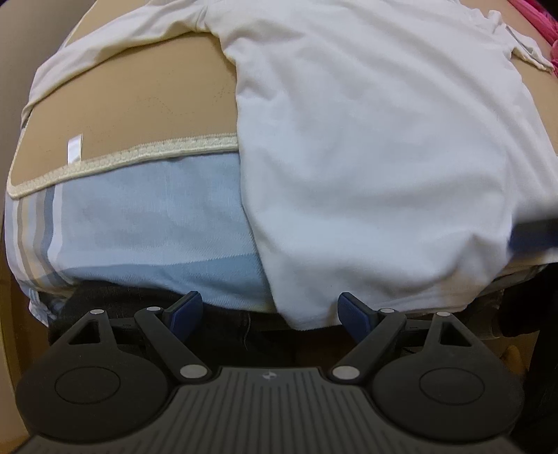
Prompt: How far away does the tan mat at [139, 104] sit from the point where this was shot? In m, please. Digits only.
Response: 0.200

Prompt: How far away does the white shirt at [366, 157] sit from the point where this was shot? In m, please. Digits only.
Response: 0.164

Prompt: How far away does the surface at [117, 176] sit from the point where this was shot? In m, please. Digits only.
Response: 0.185

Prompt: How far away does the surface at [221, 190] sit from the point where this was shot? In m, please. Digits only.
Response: 0.181

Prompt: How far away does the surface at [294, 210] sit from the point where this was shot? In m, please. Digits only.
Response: 0.163

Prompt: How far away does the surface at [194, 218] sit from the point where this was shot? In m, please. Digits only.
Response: 0.177

